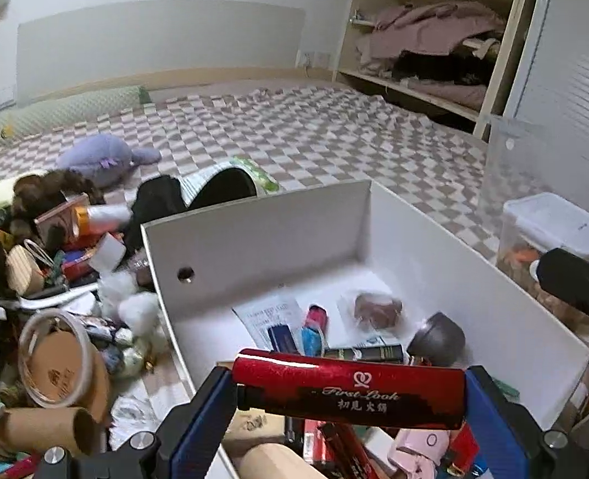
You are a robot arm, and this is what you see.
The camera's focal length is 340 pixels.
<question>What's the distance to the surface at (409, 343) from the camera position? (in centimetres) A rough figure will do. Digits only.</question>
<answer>31</answer>
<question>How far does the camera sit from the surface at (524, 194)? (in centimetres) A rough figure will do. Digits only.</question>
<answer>46</answer>
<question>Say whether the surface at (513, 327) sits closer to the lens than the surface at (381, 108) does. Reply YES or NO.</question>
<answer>YES.</answer>
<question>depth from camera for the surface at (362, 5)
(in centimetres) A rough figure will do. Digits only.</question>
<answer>131</answer>
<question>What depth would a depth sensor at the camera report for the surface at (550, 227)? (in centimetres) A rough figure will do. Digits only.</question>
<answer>31</answer>
